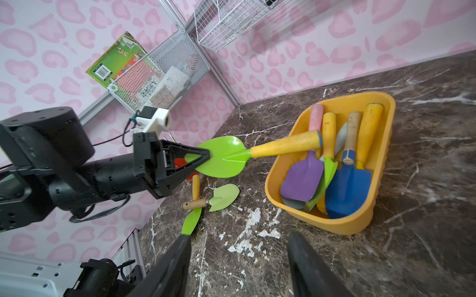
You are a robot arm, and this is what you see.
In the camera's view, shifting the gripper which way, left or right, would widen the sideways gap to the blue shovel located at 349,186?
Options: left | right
left
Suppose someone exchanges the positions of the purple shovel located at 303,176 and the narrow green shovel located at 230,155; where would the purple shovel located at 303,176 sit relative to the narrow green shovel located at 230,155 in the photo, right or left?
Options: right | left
left
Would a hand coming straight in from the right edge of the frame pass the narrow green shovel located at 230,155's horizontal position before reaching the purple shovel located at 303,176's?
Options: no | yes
no
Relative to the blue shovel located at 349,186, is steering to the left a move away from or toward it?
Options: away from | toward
away from
